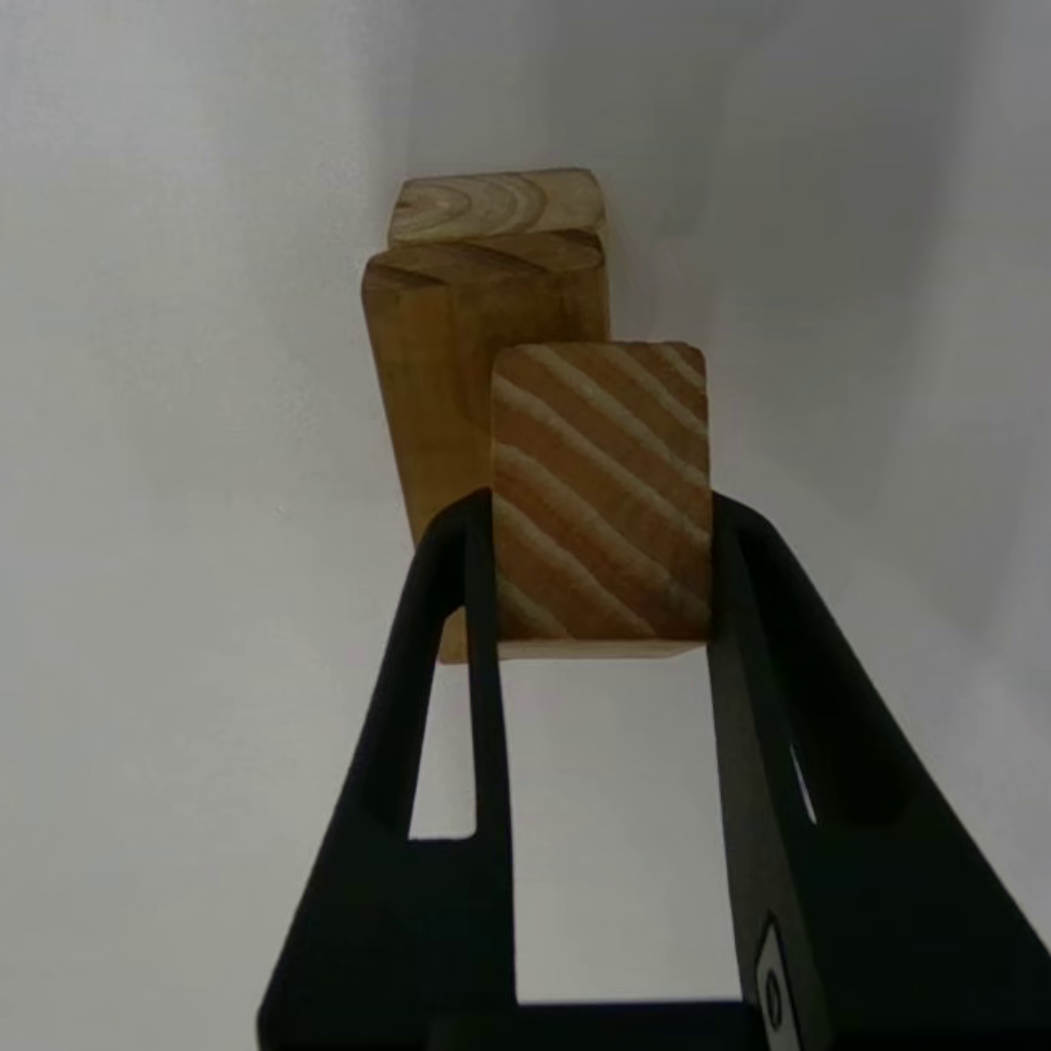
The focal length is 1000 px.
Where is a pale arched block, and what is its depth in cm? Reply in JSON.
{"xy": [499, 206], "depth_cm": 13.3}
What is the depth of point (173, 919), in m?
0.27
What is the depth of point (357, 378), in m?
0.17
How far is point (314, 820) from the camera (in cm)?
24.3
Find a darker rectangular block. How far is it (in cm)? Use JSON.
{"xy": [432, 355], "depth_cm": 11.5}
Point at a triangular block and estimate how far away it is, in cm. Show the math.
Position in the image: (601, 465)
Endpoints: (601, 343), (601, 641)
Span in pixels = 641 - 343 = 298 px
True span: about 3.2 cm
Depth = focal length * true span / span in pixels = 1000 * 3.2 / 298 = 10.7 cm
